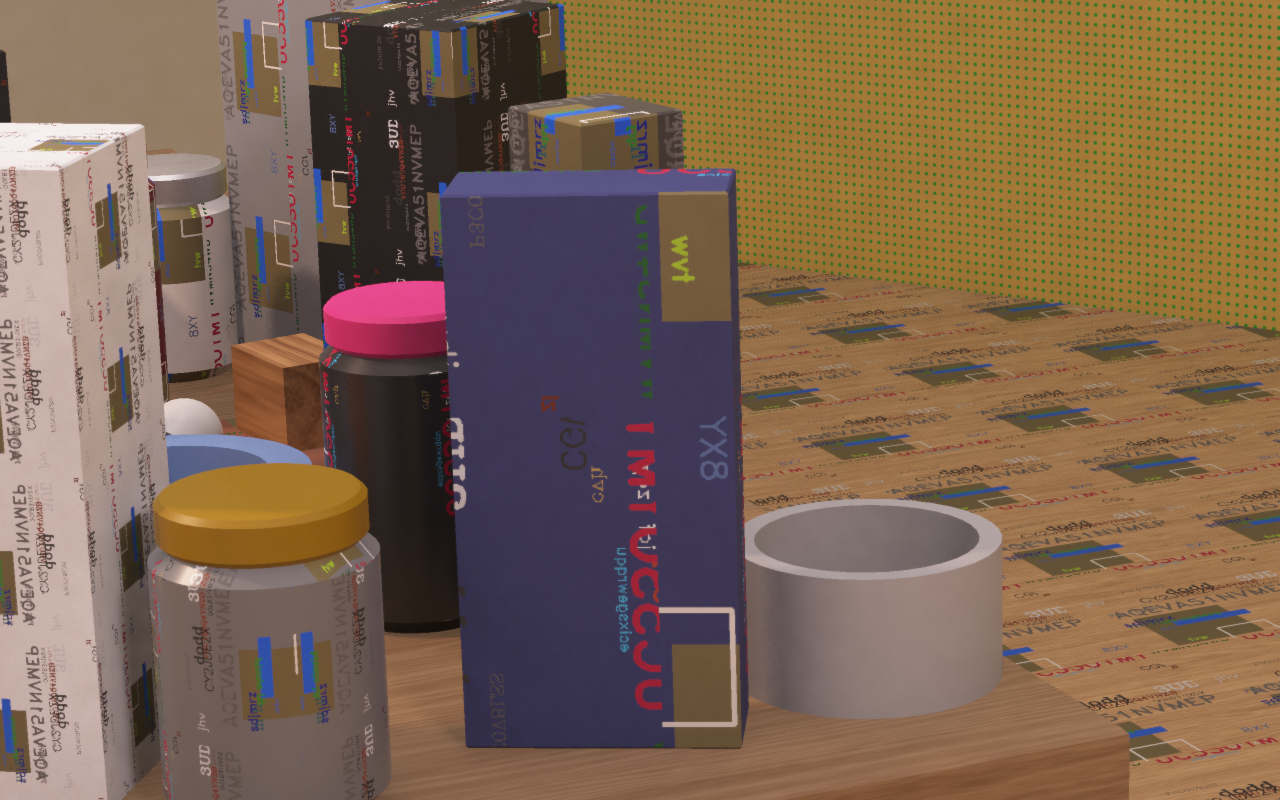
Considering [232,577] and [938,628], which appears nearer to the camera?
[232,577]

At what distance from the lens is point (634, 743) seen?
1.09 m

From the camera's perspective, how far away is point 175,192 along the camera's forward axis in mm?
1543

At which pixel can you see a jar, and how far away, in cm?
(269, 636), 101.1 cm

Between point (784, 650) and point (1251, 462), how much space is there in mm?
2996

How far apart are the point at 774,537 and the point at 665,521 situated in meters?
0.10

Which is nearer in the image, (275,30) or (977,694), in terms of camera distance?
(977,694)

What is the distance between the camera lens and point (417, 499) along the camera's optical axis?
1193 mm

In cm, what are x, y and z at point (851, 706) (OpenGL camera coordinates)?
(6.9, -10.1, -111.4)

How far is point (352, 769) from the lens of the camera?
103.3 cm

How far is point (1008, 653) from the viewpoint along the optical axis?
3.41 meters

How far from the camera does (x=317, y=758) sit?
1.02 metres

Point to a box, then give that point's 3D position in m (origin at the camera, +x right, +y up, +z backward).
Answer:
[597,457], at (-0.013, -0.018, -1.069)

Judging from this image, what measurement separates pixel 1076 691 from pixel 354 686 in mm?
2332

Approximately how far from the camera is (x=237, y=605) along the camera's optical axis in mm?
1008

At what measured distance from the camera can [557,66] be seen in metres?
1.33

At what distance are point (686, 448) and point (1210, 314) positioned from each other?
372.4cm

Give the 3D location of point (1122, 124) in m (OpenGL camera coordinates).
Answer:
(0.671, 0.383, -4.719)

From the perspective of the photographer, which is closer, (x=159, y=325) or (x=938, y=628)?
(x=938, y=628)
